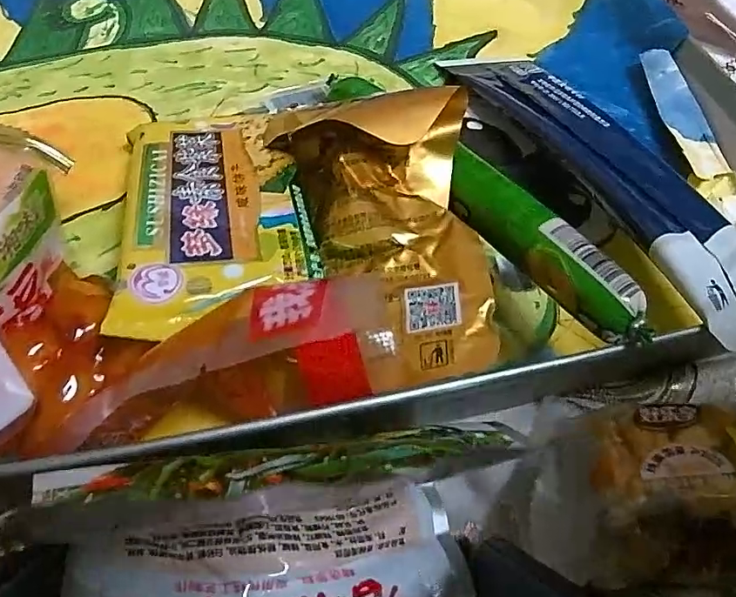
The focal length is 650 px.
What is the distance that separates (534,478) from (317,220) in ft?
0.301

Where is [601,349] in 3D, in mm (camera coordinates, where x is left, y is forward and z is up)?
(-58, 153, -11)

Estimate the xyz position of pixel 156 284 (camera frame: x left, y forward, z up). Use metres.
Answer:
(0.051, 0.150, 0.004)

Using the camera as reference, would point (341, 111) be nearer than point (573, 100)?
Yes

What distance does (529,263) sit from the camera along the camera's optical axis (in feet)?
0.550

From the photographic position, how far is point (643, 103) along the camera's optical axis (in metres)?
0.269

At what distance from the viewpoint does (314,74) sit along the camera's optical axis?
257 mm

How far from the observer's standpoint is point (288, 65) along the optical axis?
25.9 centimetres

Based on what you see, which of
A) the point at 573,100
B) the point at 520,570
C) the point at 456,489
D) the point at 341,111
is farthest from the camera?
the point at 573,100

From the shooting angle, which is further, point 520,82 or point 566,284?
point 520,82

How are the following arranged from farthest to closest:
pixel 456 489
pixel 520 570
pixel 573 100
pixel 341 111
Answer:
pixel 573 100, pixel 341 111, pixel 456 489, pixel 520 570

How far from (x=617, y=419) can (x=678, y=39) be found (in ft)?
0.660

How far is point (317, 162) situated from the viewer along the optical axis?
19.3 centimetres

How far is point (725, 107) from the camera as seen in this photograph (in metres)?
0.245

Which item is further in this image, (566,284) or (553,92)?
(553,92)

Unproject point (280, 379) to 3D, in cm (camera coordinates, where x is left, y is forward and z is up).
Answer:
(1.9, 14.1, -1.8)

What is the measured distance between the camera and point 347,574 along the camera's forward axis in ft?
0.417

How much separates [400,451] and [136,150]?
0.132 meters

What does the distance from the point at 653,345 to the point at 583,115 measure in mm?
109

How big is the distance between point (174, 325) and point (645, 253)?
13.4cm

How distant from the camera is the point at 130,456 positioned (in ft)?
0.405

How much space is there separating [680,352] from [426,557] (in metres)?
0.094

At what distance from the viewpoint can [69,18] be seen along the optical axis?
26.0 centimetres
